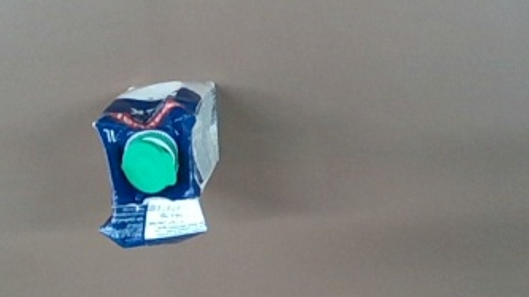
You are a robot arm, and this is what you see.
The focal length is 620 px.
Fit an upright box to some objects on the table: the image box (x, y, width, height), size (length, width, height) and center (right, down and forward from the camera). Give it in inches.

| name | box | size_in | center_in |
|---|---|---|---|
| blue milk carton | [94, 81, 125, 167] | [3.2, 2.5, 7.9] | [-2.6, -0.3, 17.2] |

